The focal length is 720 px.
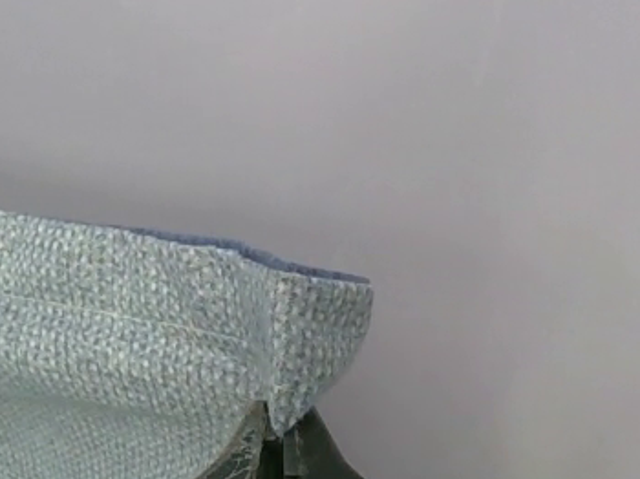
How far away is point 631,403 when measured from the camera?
0.287 meters

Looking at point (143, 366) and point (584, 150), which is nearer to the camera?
point (143, 366)

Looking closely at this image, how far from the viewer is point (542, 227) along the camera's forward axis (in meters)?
0.262

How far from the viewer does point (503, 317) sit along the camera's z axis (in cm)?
28.4

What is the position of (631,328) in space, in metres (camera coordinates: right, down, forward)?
(0.118, 0.034, 0.270)

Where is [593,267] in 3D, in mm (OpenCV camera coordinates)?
(100, 11, 264)

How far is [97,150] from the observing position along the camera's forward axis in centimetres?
30.2

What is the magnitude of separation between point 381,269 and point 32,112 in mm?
159

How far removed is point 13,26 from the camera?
0.916ft

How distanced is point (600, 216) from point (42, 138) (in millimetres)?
226

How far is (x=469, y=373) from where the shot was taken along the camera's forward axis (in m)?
0.306

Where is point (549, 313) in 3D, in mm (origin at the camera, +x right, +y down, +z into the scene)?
(89, 29, 277)

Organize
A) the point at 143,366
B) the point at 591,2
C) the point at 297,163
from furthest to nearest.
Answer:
the point at 297,163
the point at 591,2
the point at 143,366

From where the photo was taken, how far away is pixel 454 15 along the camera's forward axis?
0.245m

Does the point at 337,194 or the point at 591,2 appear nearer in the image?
the point at 591,2

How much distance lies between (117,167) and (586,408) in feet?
0.724

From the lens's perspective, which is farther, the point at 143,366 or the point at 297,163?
the point at 297,163

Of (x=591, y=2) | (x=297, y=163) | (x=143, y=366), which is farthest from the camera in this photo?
(x=297, y=163)

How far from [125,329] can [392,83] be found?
14.2cm

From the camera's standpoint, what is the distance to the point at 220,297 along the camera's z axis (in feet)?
0.479

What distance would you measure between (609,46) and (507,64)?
0.032m

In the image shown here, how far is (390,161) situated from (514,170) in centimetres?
4.4

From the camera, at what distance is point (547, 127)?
0.251 m
